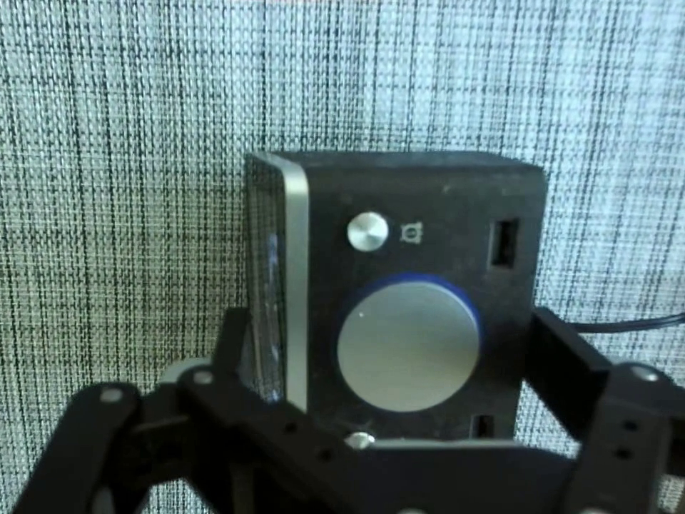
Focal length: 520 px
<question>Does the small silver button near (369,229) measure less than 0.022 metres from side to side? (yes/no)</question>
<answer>yes</answer>
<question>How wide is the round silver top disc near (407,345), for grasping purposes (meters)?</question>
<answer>0.039 metres</answer>
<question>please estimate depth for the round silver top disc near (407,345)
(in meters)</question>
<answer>0.141 metres</answer>
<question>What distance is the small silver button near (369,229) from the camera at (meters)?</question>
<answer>0.134 metres</answer>
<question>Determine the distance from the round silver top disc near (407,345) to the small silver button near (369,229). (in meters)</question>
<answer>0.033 metres</answer>
